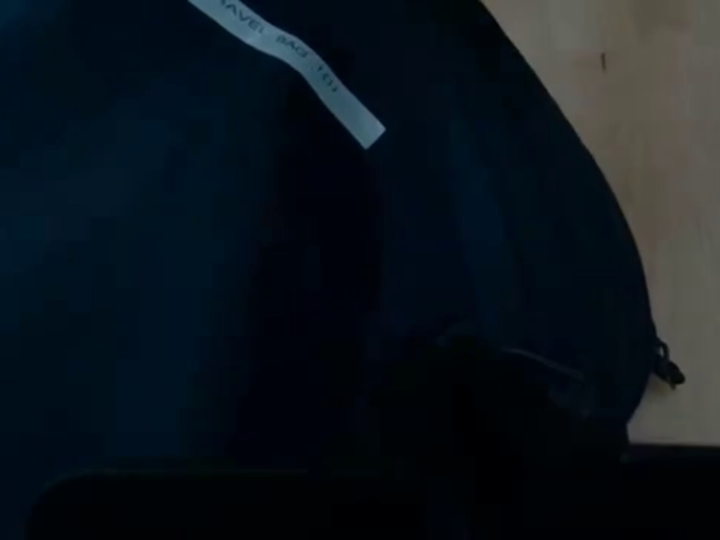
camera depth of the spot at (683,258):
8.6 inches
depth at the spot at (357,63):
6.7 inches
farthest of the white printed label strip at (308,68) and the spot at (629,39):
the spot at (629,39)
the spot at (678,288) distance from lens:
8.5 inches
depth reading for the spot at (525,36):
11.6 inches
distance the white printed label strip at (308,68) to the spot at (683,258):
7.4 inches
